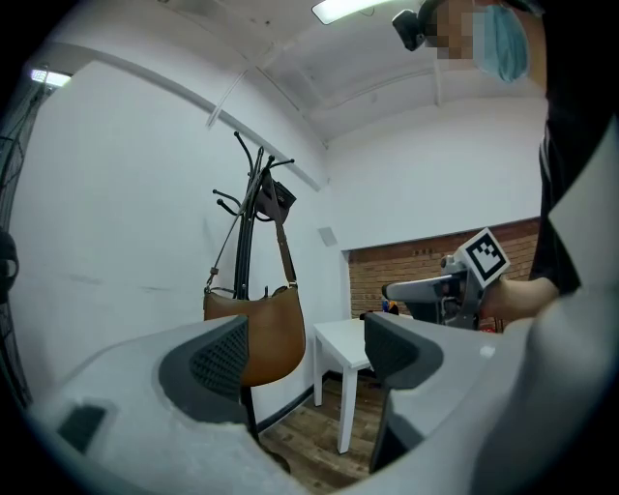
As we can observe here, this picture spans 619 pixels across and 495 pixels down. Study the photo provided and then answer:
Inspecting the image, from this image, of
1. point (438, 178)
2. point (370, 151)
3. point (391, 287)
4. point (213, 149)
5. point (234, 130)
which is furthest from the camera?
point (370, 151)

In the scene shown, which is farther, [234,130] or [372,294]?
[372,294]

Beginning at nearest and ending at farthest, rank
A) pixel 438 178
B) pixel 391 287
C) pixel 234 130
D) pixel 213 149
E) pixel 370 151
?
1. pixel 391 287
2. pixel 213 149
3. pixel 234 130
4. pixel 438 178
5. pixel 370 151

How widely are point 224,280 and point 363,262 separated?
136.6 centimetres

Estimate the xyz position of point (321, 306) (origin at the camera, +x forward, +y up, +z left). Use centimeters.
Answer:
(141.0, -61.3, -11.7)

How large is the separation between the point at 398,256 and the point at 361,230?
0.481 m

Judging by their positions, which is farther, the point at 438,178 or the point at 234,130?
the point at 438,178

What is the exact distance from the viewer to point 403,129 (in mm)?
1363

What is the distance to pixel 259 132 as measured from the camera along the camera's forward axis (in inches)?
36.49

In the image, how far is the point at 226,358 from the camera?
5.2 centimetres

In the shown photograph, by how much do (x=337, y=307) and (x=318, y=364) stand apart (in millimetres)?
649

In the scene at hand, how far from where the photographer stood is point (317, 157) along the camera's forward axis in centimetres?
169.6

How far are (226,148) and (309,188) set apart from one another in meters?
0.942

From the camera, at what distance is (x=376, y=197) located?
145.7 centimetres

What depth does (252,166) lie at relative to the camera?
1.875 feet

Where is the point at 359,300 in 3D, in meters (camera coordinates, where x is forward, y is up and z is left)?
(1.521, -0.598, -0.546)

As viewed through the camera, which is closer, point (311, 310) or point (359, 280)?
point (311, 310)

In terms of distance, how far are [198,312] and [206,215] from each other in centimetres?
48.2

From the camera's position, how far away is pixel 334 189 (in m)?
1.771

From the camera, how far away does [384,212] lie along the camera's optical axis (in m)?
1.394

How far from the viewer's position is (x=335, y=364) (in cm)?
127.2

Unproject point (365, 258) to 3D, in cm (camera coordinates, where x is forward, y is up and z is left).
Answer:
(156.9, -13.6, -61.5)

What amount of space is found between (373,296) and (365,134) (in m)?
2.093
